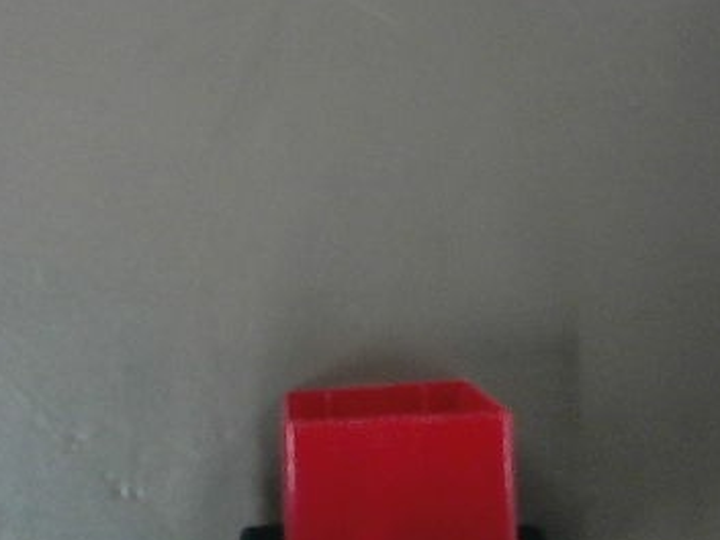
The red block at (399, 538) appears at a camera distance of 12.8 cm.
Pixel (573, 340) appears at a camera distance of 16.5 cm.
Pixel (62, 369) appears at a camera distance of 15.8 cm.
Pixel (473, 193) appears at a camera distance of 16.3 cm.
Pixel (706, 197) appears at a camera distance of 16.6 cm.
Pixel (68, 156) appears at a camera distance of 15.7 cm.
